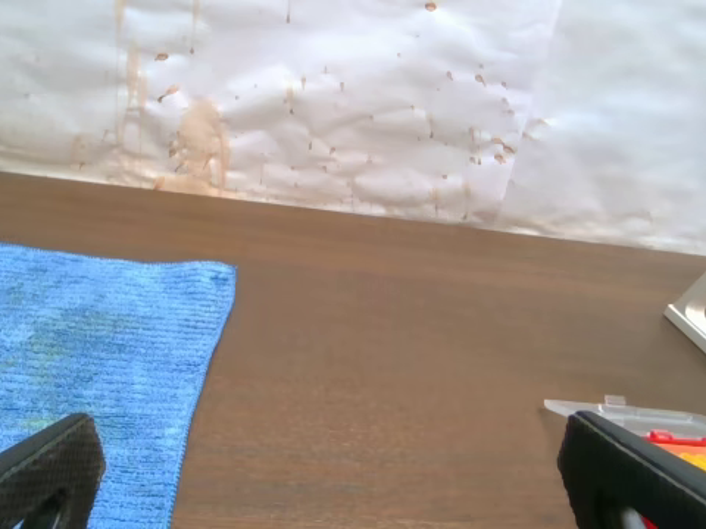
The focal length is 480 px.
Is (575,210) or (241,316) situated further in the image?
(575,210)

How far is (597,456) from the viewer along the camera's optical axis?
0.270 feet

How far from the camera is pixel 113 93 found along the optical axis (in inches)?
20.99

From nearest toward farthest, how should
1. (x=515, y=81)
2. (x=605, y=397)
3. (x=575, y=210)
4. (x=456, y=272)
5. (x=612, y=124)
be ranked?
(x=605, y=397) < (x=456, y=272) < (x=515, y=81) < (x=612, y=124) < (x=575, y=210)

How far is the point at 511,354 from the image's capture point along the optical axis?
16.46 inches

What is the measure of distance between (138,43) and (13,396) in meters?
0.404

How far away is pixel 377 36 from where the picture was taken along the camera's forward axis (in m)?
0.537

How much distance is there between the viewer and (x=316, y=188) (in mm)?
611

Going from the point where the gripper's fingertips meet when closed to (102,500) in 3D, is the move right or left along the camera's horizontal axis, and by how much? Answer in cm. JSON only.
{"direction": "left", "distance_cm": 12.3}

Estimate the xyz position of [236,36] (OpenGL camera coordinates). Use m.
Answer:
(-0.130, 0.255, -0.522)

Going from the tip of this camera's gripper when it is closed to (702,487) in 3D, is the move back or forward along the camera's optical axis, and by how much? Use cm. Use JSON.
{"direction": "back", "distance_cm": 2.9}

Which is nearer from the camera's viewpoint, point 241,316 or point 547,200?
point 241,316

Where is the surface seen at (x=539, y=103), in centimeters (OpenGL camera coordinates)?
(22.2, 19.3, -58.8)

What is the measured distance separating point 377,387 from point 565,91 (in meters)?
0.443

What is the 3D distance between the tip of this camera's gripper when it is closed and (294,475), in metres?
0.202

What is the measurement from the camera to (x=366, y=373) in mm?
363

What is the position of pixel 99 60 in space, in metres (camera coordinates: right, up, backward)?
(-0.286, 0.229, -0.516)

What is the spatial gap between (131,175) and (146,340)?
12.40 inches

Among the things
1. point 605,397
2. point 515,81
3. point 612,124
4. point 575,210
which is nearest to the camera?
point 605,397

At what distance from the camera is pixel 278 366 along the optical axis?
13.89 inches

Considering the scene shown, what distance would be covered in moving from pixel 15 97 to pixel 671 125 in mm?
792

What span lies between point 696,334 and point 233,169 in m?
0.528

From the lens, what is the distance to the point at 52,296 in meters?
0.367

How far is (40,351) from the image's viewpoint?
0.315 m

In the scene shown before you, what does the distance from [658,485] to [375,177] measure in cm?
55.9

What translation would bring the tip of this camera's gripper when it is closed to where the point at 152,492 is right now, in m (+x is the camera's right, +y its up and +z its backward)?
(-0.100, -0.086, -0.150)

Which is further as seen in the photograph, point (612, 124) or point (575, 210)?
point (575, 210)
